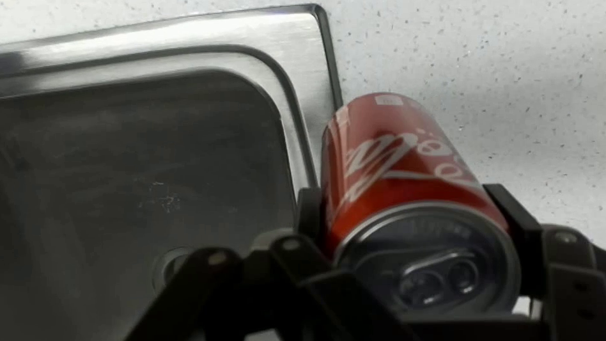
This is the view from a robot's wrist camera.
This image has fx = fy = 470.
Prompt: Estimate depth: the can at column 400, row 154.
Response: 15.1 centimeters

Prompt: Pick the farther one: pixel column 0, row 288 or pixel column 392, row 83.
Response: pixel column 0, row 288

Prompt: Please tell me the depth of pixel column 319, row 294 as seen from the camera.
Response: 9.2 centimeters

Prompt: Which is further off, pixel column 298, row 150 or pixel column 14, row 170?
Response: pixel column 14, row 170

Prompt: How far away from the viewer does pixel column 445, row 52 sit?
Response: 32.3 centimeters

